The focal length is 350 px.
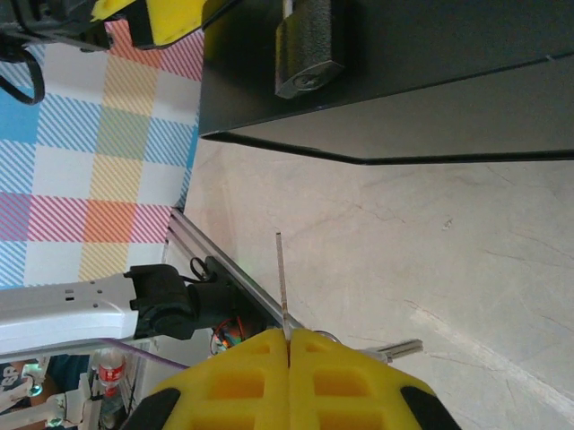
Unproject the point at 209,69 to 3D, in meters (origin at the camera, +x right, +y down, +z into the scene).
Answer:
(-0.044, -0.088, 0.211)

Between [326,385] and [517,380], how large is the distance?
0.736ft

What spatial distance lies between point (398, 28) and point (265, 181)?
0.37 metres

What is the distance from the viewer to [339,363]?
7.2 centimetres

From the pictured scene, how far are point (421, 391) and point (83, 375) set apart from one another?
57.21 inches

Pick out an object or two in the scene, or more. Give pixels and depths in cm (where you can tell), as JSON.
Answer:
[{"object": "key", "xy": [282, 277]}, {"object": "padlock", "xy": [309, 44], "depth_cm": 12.3}]

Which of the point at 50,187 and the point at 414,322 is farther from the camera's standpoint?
the point at 50,187

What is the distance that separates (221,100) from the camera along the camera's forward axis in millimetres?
198

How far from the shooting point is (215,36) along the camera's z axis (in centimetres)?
20.6

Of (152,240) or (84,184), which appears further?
(152,240)

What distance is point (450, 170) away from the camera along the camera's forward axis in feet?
0.89

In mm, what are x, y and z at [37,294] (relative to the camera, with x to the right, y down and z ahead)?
(-261, 83, 371)

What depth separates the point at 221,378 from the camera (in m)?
0.07

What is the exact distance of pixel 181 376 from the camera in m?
0.07

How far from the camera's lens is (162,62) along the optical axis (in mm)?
645

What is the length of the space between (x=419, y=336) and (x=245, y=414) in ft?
0.86

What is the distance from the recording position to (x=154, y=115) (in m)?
0.67

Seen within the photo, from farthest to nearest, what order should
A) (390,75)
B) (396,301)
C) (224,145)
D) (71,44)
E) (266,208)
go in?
(224,145)
(266,208)
(396,301)
(71,44)
(390,75)
